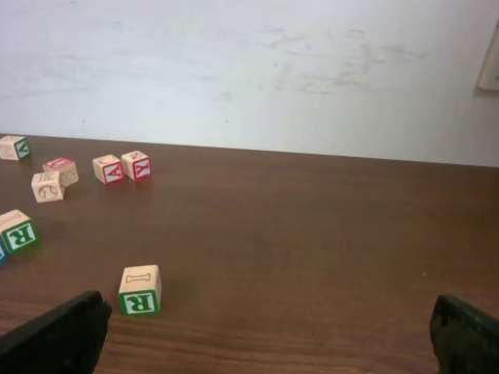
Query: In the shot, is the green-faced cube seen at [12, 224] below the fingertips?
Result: no
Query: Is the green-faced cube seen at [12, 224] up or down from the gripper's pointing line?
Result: down
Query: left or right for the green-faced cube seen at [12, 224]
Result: left
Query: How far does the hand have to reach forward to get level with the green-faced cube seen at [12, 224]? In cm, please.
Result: 22.5
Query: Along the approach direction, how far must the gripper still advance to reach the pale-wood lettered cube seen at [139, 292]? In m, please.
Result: 0.145
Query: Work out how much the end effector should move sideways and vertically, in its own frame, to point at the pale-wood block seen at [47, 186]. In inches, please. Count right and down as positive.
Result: [-11.2, 4.3]
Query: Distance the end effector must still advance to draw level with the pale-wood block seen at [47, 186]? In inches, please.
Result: 12.5
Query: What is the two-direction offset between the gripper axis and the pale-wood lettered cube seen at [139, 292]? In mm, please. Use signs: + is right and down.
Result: [-107, 126]
